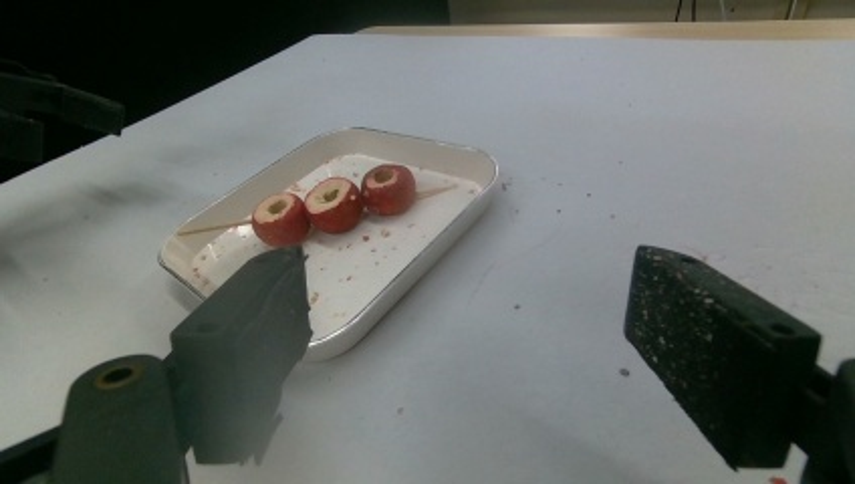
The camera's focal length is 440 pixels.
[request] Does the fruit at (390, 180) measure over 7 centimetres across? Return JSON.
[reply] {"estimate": false}
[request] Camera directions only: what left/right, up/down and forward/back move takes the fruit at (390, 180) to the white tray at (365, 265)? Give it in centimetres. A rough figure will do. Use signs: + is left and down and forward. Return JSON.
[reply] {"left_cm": 1, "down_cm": 4, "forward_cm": -2}
